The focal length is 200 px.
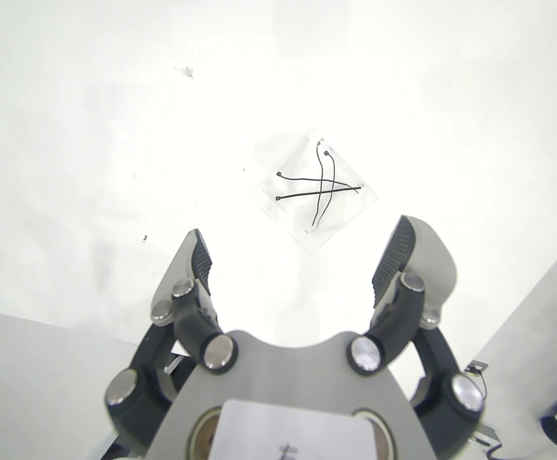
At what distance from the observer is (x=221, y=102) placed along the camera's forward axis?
7.72 inches

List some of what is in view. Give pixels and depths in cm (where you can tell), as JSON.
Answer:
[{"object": "worktop", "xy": [108, 131], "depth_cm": 21.2}, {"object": "clear tray", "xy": [343, 207]}]

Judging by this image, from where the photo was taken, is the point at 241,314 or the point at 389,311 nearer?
the point at 389,311

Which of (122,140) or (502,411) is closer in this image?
(122,140)

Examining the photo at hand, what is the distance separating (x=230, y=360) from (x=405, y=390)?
429 millimetres

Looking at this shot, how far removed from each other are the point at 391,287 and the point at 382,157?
0.556 ft

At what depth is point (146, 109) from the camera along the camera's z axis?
0.202 metres

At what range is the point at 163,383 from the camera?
0.065 metres

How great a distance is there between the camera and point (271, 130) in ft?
0.666

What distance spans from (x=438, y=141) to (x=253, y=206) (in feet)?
0.690

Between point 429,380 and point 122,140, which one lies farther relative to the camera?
point 122,140

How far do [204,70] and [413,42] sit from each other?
19.3cm

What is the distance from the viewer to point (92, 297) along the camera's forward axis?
292 mm

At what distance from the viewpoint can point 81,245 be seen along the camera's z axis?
0.263 m

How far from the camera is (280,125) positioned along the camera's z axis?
20.1 centimetres

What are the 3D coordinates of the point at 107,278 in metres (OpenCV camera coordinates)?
(-0.271, 0.092, 0.280)

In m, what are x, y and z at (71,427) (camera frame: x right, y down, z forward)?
(-0.757, 0.720, 0.638)

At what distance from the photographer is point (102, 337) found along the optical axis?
319 mm
